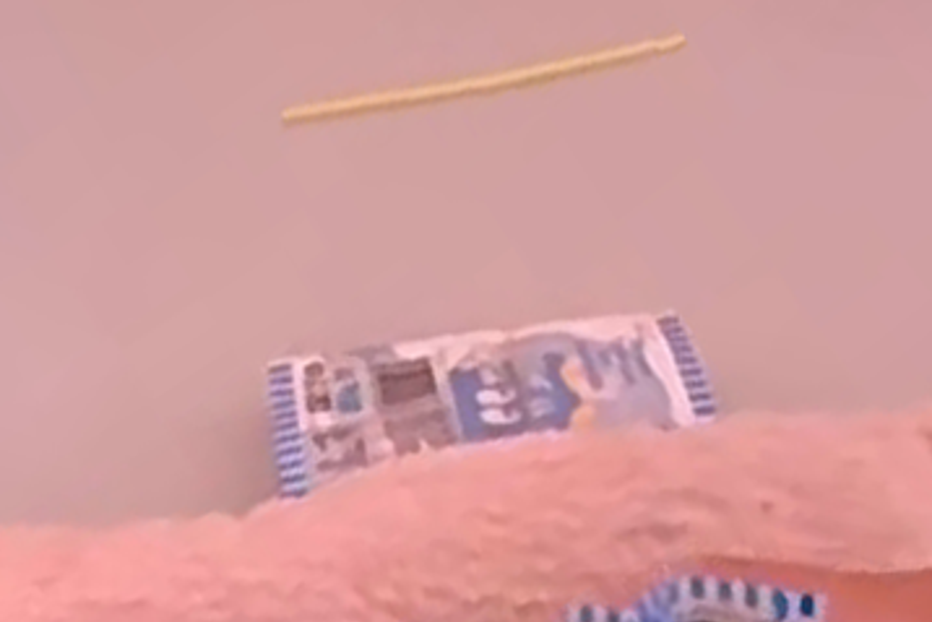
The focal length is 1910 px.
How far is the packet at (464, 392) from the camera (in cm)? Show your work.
Opposite edges: (271, 432), (700, 356)
Actual span ~ 10.5 cm
Span in pixels = sqrt((700 - 271)**2 + (432 - 356)**2) = 436 px
Depth = focal length * actual span / span in pixels = 1910 * 10.5 / 436 = 46.0 cm
